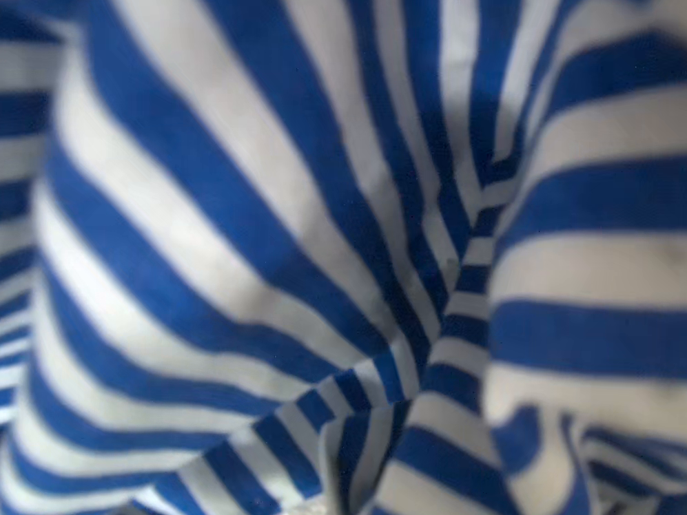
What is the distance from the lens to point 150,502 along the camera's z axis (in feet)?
0.330

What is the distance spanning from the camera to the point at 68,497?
8.0cm

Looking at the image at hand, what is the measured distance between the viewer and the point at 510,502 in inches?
1.94

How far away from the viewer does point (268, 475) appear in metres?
0.101

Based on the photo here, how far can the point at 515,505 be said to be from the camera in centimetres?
4.9

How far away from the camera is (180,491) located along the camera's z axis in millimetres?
98
